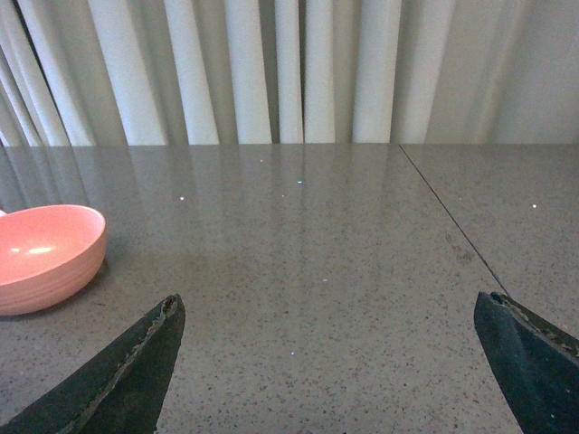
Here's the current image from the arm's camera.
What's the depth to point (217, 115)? Approximately 72.6 cm
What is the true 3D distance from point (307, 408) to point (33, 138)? Approximately 78.3 cm
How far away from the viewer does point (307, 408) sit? Approximately 24.3 cm
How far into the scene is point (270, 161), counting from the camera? Approximately 63.7 cm
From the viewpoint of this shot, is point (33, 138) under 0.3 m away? No
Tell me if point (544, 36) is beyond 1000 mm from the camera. No
